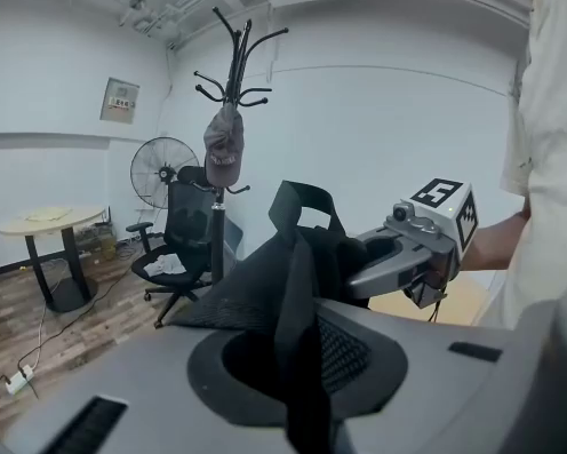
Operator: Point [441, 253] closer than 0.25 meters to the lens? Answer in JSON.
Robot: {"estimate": true}
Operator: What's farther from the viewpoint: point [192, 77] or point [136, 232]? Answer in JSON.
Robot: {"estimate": "point [136, 232]"}
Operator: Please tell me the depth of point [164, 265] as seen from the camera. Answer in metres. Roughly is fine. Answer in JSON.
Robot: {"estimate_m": 1.0}
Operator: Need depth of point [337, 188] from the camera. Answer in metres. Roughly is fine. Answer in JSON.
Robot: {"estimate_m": 1.3}
